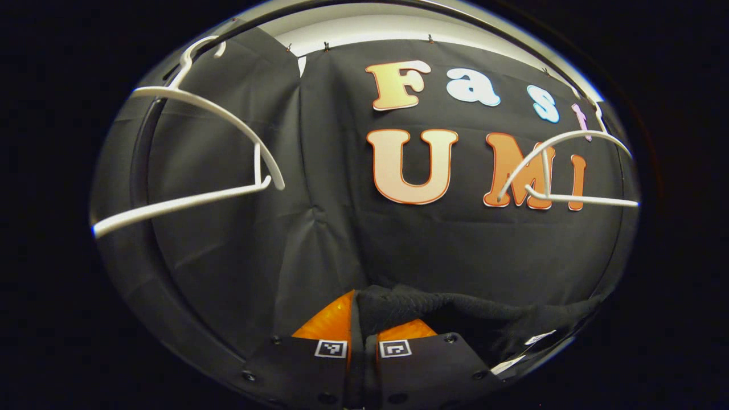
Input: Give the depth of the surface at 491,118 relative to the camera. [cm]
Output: Around 49.3 cm
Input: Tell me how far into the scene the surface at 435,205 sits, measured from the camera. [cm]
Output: Around 63.8 cm
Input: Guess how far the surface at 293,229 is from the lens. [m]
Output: Around 0.596 m
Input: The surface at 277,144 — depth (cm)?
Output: Around 55.2 cm
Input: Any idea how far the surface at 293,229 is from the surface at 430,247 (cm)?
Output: Around 52.7 cm
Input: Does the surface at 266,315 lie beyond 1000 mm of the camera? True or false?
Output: False
